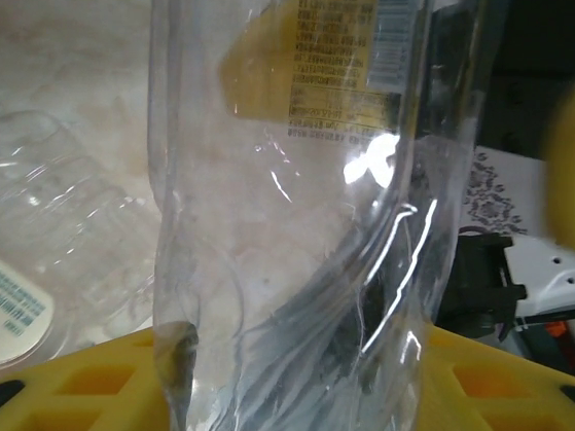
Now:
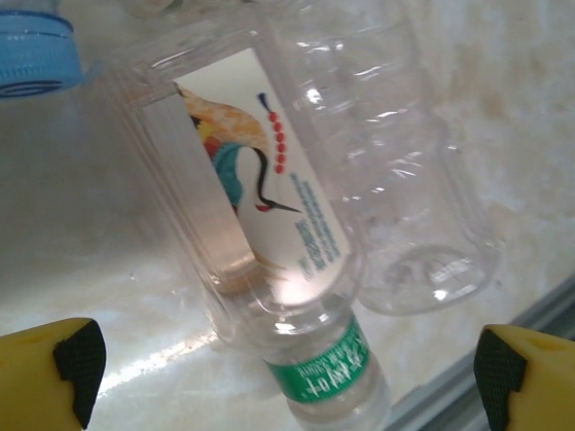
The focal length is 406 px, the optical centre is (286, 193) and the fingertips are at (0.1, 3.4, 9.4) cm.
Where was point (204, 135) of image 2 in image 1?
out of view
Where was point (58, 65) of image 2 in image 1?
out of view
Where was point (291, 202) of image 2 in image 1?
out of view
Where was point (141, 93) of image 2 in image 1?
out of view
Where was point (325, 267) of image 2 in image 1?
[33, 321]
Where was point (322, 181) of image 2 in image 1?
[10, 263]
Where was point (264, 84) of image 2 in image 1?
out of view
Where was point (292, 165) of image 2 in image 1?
out of view
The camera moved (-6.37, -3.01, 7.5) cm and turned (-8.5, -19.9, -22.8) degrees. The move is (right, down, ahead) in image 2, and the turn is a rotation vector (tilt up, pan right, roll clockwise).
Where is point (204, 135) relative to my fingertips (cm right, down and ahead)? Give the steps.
In image 1: out of view, so can't triangulate
Depth ~ 10.8 cm
Right of the camera = (x - centre x) * depth / focal length = (204 - 286) * 10.8 / 406 = -2.2 cm
Down from the camera = (y - centre y) * depth / focal length = (135 - 193) * 10.8 / 406 = -1.5 cm
From the fingertips = (right, down, depth) - fingertips = (-2.2, -1.5, 10.8) - (0.1, 3.4, 9.4) = (-2.3, -4.9, 1.4) cm
Is that point where the fingertips would close? no
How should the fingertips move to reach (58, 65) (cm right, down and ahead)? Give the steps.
In image 1: out of view, so can't triangulate
Depth ~ 10.5 cm
Right of the camera = (x - centre x) * depth / focal length = (58 - 286) * 10.5 / 406 = -5.9 cm
Down from the camera = (y - centre y) * depth / focal length = (65 - 193) * 10.5 / 406 = -3.3 cm
From the fingertips = (right, down, depth) - fingertips = (-5.9, -3.3, 10.5) - (0.1, 3.4, 9.4) = (-6.0, -6.7, 1.1) cm
Is that point where the fingertips would close? no
